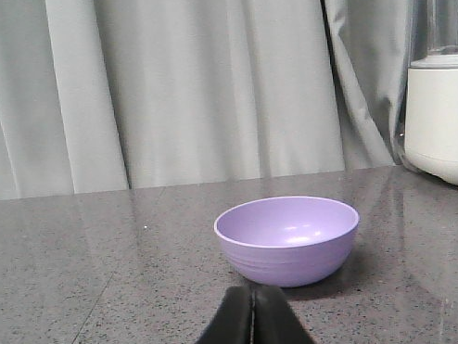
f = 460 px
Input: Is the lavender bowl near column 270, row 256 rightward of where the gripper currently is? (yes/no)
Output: Yes.
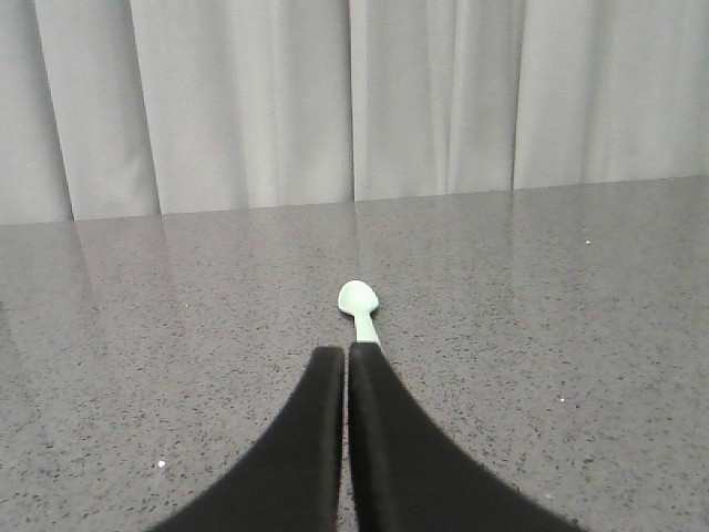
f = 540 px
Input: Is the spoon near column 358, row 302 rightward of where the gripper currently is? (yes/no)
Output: Yes.
